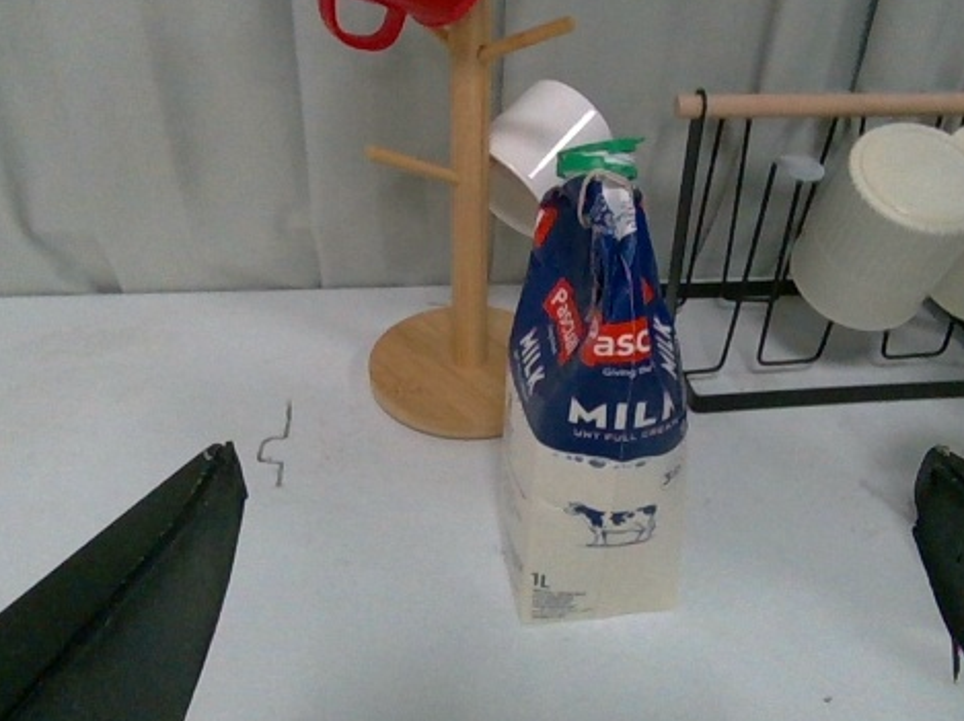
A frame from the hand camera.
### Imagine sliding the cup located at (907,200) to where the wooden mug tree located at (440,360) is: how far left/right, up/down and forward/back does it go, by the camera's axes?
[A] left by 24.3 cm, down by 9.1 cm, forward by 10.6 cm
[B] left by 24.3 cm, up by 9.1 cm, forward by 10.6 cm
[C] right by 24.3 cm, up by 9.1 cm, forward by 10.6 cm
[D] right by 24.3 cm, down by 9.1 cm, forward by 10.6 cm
A

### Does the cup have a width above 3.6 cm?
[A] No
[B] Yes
B

